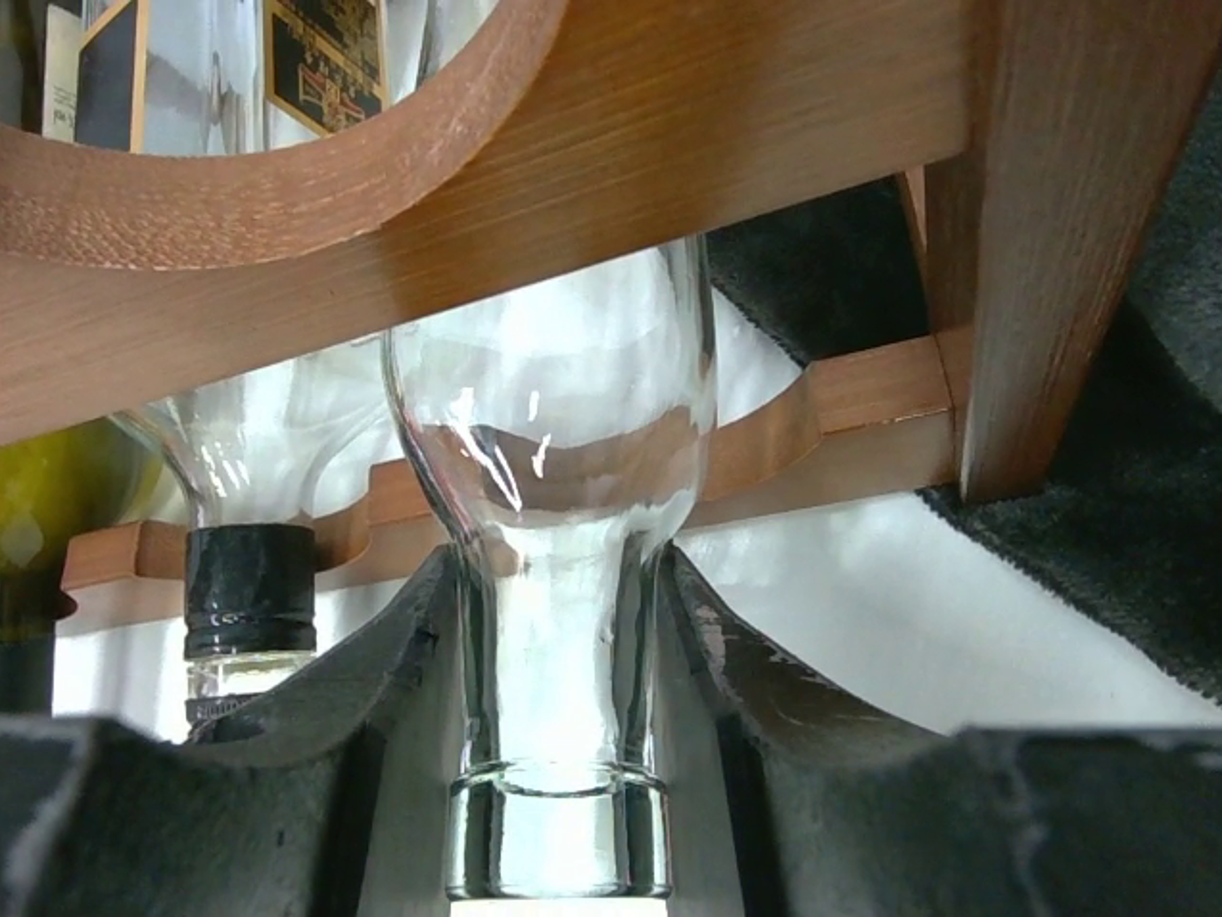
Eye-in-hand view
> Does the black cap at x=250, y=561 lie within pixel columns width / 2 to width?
No
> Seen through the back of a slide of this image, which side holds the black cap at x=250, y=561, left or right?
Right
